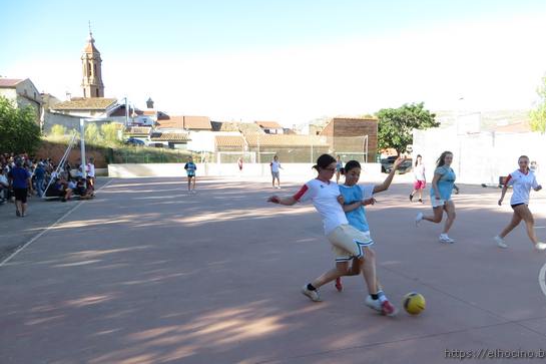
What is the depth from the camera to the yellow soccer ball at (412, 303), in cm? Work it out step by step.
Opposite edges: (403, 303), (425, 303)
Real size parallel to the image plane ≈ 23.4 cm
Size in pixels = 425 − 403 = 22 px
Focal length ≈ 440 px
Depth = focal length × real size / size in pixels = 440 × 23.4 / 22 = 468.0 cm
